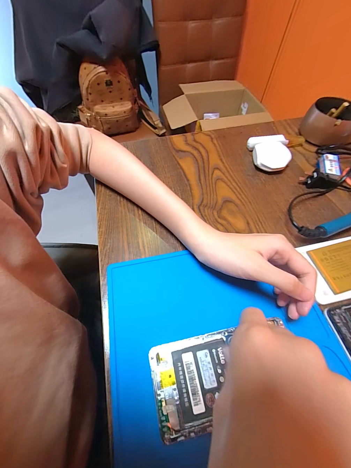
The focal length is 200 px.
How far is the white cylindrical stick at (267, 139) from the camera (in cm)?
36.2
